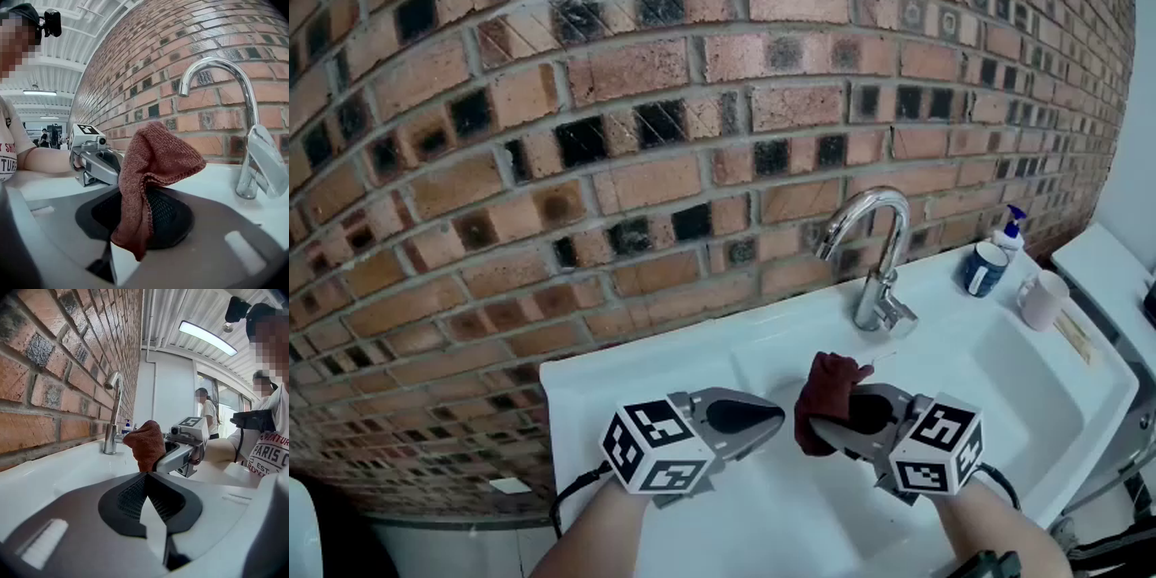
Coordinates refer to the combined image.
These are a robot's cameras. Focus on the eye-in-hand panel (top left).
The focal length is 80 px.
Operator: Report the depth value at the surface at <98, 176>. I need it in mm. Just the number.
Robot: 123
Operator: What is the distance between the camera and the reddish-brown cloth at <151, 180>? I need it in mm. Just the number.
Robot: 83
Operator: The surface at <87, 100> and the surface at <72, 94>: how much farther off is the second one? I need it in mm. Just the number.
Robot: 1197
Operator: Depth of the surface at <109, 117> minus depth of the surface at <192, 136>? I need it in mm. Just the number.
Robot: 276
